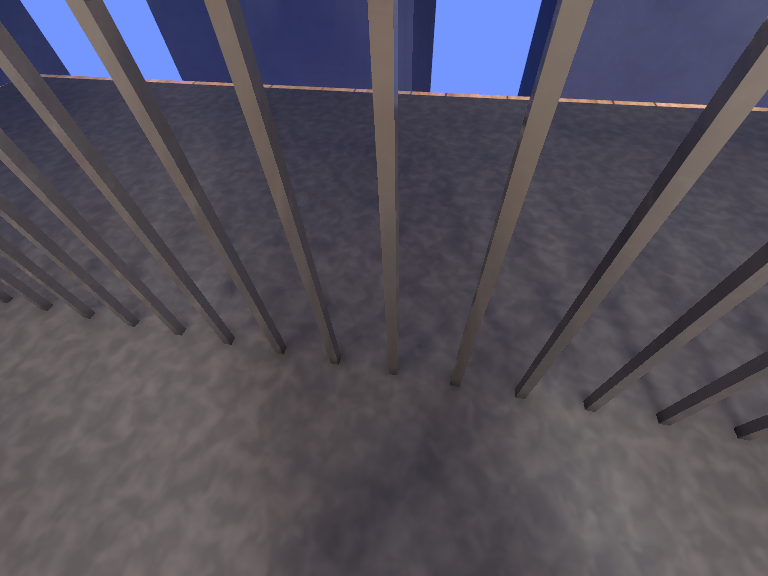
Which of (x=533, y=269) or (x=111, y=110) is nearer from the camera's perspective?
(x=533, y=269)

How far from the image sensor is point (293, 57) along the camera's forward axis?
5.10 meters

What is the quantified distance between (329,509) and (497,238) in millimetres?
556

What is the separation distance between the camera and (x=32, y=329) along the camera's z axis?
0.88m

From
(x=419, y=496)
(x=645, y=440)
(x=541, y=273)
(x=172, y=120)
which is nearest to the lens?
(x=419, y=496)

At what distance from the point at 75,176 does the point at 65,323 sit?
32.56 inches

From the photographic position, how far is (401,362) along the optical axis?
30.78 inches

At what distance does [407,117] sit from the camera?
158.4 cm

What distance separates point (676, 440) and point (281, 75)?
637.9cm

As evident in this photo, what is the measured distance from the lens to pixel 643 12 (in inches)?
147.77

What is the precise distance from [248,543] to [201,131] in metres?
1.66

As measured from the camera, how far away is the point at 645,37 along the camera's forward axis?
3.91 metres

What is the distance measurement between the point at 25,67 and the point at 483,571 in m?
0.92

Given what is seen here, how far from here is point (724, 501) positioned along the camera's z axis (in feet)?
1.94

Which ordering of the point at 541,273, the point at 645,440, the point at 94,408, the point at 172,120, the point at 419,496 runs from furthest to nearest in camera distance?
the point at 172,120 → the point at 541,273 → the point at 94,408 → the point at 645,440 → the point at 419,496

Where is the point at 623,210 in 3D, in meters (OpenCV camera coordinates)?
(0.791, -0.256, 1.099)

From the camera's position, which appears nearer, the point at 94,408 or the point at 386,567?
the point at 386,567

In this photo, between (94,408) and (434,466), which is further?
(94,408)

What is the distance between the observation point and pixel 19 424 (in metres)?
0.72

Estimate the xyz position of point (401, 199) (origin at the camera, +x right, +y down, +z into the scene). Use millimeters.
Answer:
(62, -314, 1180)

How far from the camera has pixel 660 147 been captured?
4.383ft

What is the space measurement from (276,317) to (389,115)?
0.67 meters

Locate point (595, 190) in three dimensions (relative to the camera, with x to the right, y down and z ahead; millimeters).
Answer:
(746, -344, 1173)
